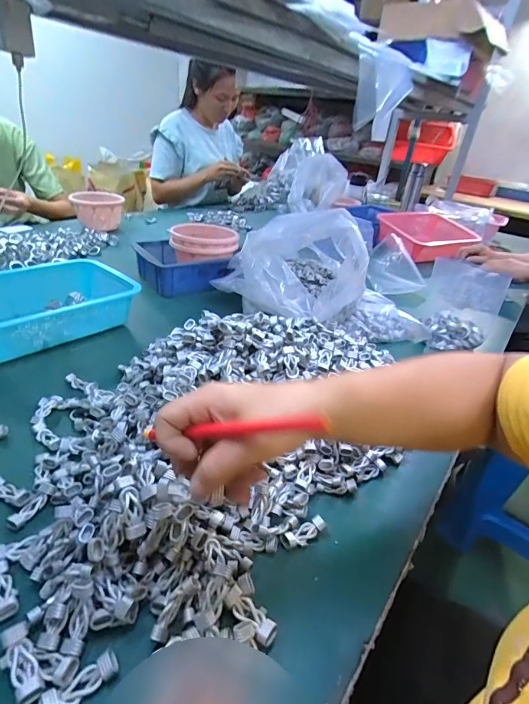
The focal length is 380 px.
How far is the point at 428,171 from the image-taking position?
6.703ft

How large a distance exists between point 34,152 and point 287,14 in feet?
3.197

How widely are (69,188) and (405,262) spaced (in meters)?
2.129

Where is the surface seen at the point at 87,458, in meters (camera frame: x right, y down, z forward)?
(-0.181, 0.109, 0.387)

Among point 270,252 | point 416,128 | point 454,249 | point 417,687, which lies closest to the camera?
point 417,687

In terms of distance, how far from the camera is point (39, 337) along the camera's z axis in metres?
0.563

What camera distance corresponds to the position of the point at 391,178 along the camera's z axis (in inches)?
85.13

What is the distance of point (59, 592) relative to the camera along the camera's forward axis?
0.277 m

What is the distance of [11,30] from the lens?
1.543 ft

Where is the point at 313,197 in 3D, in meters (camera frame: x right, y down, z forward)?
(0.191, -0.599, 1.464)

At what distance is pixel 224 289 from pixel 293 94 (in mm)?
2086

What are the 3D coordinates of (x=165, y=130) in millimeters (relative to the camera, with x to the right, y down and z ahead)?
(-364, -817, 1389)

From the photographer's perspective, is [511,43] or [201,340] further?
[511,43]

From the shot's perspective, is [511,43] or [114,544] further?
[511,43]

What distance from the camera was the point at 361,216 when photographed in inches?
46.39

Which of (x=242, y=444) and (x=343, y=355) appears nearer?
(x=242, y=444)

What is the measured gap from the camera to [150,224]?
1235 millimetres

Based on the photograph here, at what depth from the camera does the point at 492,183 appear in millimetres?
1994

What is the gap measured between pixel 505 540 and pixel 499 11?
132.0 cm

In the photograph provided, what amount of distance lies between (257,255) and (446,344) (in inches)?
14.51

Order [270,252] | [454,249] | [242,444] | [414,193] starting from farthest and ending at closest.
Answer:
[414,193], [454,249], [270,252], [242,444]

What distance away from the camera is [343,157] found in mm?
2313

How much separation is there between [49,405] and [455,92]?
117.1 centimetres
